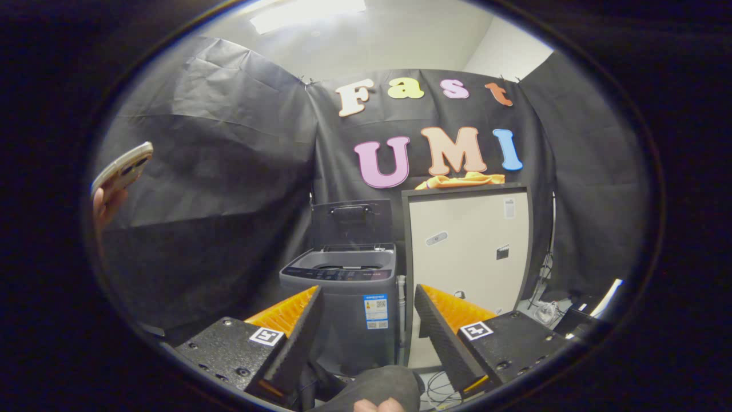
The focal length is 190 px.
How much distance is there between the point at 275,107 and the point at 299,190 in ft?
1.591

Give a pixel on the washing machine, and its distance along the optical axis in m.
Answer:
[343,286], 0.457 m

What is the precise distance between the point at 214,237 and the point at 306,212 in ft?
1.686

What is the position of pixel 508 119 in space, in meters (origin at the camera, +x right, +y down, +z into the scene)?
(0.864, -0.674, 0.787)

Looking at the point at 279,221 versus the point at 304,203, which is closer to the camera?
the point at 279,221

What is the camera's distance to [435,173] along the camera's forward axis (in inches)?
34.46

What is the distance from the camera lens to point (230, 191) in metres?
0.475

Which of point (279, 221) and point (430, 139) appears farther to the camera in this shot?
point (430, 139)

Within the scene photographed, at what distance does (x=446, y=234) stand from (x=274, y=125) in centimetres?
80.9

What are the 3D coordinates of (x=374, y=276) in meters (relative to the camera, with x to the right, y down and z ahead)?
(0.010, 0.197, 0.485)

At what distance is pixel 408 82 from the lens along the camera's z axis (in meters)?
0.882

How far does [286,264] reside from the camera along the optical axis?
75.3cm

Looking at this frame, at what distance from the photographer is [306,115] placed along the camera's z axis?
88.2cm

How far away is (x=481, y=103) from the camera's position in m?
0.815

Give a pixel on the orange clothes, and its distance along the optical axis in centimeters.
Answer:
[460,181], 40.1 centimeters

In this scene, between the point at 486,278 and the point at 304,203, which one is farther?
the point at 304,203

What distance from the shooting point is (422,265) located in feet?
1.412

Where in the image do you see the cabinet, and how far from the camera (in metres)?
(469, 252), 0.407 metres

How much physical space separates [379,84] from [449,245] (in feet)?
3.729

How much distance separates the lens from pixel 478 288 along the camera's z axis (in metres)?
0.405
